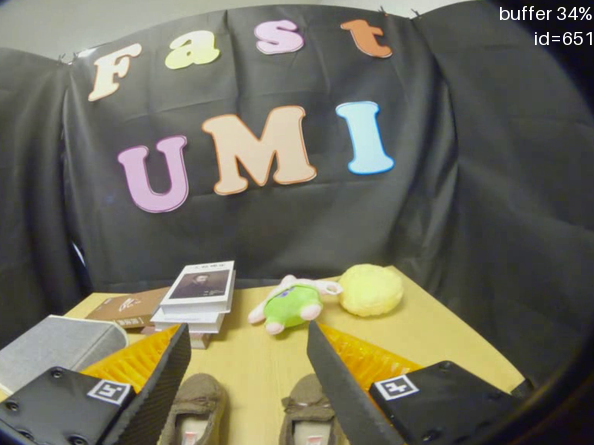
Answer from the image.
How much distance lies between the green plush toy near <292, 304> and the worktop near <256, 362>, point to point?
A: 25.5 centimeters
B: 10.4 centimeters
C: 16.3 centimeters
C
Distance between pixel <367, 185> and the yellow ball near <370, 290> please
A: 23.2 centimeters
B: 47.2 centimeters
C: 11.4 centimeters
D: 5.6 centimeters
B
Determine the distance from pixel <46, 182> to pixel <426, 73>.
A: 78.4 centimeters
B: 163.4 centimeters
B
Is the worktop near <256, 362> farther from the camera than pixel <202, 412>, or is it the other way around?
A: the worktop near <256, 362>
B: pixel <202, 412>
A
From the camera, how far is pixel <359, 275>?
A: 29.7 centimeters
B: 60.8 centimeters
B
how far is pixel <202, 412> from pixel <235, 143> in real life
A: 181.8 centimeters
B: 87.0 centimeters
B
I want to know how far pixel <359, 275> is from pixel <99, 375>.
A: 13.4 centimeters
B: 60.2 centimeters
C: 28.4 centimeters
B
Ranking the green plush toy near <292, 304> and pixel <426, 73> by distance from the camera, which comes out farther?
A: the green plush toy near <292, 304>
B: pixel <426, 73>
B
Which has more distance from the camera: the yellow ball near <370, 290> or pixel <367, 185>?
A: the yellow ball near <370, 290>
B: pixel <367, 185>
B
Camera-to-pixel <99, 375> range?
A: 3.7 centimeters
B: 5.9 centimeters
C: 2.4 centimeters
B
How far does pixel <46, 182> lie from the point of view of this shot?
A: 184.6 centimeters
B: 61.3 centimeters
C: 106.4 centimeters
B
